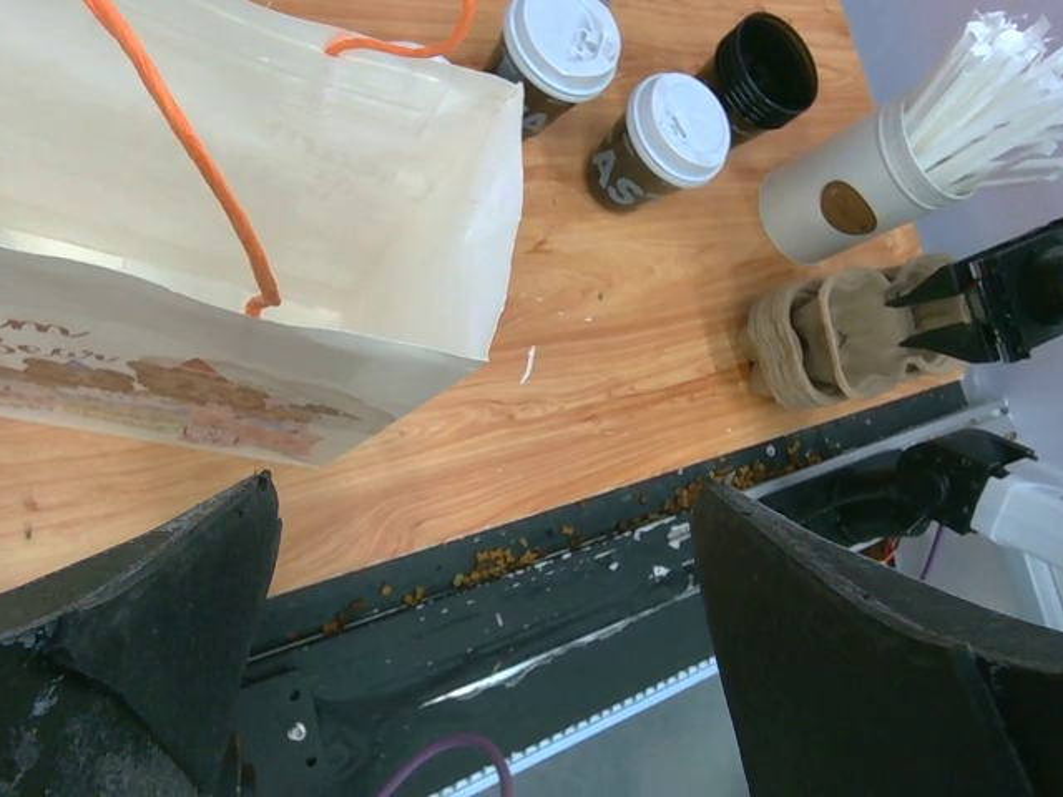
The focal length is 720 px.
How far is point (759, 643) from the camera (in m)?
0.111
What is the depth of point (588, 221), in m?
0.610
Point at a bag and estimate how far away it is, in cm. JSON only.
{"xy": [65, 322], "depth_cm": 23.9}
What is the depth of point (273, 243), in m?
0.391
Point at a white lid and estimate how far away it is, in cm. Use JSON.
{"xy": [676, 117], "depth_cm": 53.5}
